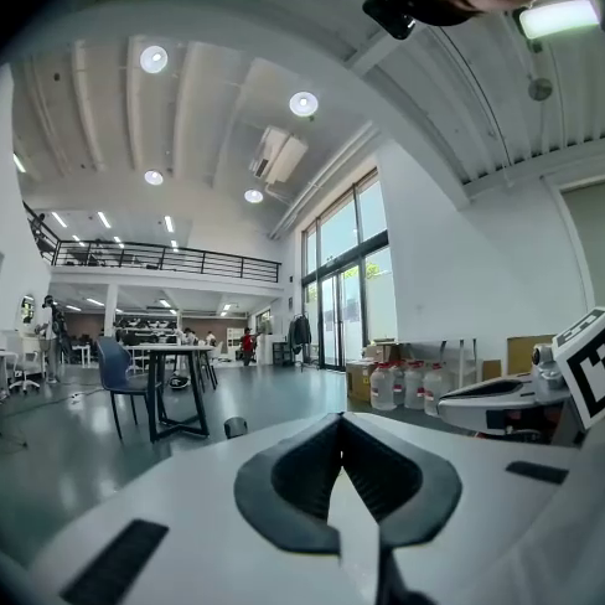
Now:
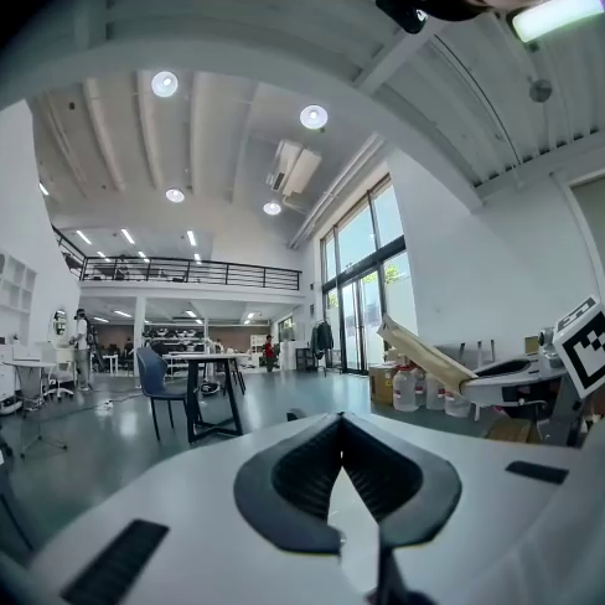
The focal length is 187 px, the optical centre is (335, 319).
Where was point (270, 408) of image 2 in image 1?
[247, 404]
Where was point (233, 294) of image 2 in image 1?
[209, 284]
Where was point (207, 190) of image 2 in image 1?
[188, 174]
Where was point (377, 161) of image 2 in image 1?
[365, 154]
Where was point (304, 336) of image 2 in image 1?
[281, 330]
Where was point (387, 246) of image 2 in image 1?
[369, 240]
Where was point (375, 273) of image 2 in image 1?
[356, 268]
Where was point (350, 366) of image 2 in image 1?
[327, 362]
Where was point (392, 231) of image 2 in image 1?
[375, 226]
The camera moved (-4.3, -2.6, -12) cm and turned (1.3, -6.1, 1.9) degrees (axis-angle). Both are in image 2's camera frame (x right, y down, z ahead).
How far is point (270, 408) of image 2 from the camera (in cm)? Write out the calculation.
Same point in image 1: (247, 404)
Lens distortion: too large to triangulate
Depth ≈ 225.1 cm
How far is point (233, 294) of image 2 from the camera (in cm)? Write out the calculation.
Same point in image 1: (209, 284)
Lens distortion: too large to triangulate
Depth ≈ 535.9 cm
